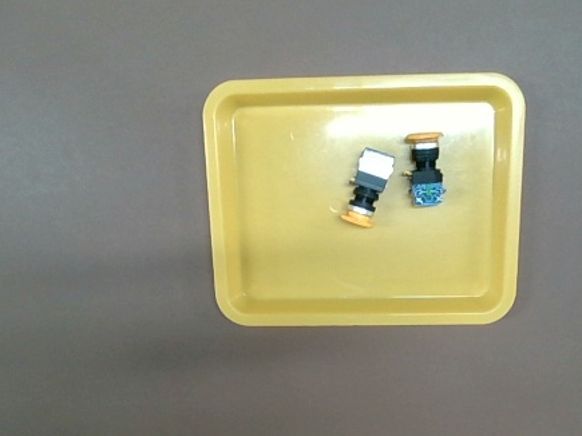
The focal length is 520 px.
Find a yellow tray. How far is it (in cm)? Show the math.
Location: (288, 139)
Endpoints: (209, 202), (519, 197)
Size in the image = √((519 − 209)² + (202 − 197)²) = 310 px
Physical size ≈ 33.1 cm
Depth = focal length × physical size / size in the image = 520 × 33.1 / 310 = 55.5 cm
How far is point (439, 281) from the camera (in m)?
0.591
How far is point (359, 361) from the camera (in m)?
0.615
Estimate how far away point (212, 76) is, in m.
0.554
